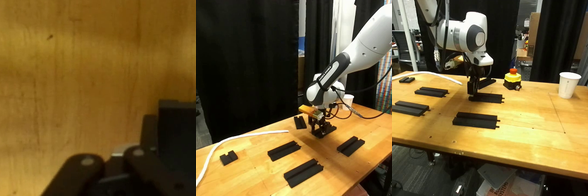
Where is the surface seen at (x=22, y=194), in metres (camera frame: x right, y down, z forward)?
(-0.042, 0.055, 0.193)

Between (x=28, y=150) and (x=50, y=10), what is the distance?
7.7 centimetres

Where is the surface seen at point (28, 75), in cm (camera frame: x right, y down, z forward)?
(-3.5, -1.2, 17.2)

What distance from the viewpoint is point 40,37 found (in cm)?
16.5

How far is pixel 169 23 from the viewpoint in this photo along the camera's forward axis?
0.151m

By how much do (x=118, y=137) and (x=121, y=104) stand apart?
19mm

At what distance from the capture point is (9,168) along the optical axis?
0.190m

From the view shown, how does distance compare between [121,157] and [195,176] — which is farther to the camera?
[195,176]

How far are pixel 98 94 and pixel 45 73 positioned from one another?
2.9cm

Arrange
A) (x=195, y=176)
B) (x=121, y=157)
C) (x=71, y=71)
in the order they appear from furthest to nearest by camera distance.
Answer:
(x=71, y=71)
(x=195, y=176)
(x=121, y=157)

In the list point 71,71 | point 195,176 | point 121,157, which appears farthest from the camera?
point 71,71

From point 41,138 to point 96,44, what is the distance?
0.198 feet

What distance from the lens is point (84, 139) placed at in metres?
0.177

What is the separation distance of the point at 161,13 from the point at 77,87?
0.188 feet

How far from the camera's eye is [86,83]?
6.59 inches

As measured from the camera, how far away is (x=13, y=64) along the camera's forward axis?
0.172 m

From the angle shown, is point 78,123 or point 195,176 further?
point 78,123

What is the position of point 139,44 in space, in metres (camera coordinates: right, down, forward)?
(0.021, -0.027, 0.156)

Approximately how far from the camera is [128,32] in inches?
6.13

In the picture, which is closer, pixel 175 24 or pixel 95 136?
pixel 175 24

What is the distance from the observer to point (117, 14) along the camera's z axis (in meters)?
0.154

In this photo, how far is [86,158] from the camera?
11.6 centimetres

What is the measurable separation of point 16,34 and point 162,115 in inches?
3.27
